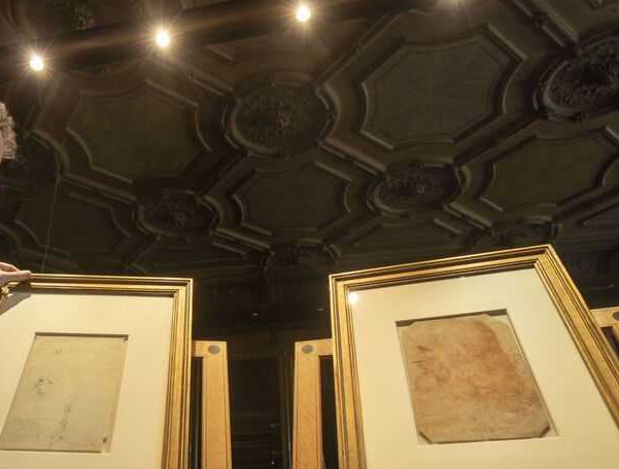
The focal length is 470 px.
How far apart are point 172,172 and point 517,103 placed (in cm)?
350

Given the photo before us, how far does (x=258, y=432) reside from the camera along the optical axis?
5.58 meters

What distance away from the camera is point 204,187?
17.5ft

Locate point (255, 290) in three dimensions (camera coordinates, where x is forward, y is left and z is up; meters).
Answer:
(6.80, 0.80, -0.84)

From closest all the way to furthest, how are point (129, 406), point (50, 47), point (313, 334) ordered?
point (129, 406) < point (50, 47) < point (313, 334)

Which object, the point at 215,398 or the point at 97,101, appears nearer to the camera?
the point at 215,398

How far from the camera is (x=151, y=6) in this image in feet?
12.2

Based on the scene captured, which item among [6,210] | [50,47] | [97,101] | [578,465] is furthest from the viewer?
[6,210]

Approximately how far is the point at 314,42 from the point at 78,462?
3846mm

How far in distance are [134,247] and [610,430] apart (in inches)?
227

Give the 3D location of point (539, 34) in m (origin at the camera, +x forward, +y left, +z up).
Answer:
(4.26, -1.85, 1.60)

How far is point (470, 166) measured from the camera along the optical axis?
545 centimetres

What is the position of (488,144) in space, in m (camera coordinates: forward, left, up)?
(5.20, -1.82, 0.89)

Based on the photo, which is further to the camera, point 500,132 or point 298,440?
point 500,132

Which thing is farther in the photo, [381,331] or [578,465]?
[381,331]

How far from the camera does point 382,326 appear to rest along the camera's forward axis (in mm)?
1219

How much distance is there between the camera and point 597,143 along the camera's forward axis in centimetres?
528

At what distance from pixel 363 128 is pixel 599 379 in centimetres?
410

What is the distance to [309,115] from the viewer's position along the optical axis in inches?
185

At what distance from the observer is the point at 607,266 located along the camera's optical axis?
681 cm

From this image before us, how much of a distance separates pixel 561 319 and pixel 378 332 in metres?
0.42

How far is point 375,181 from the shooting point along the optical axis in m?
5.49

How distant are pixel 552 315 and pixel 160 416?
0.96 m
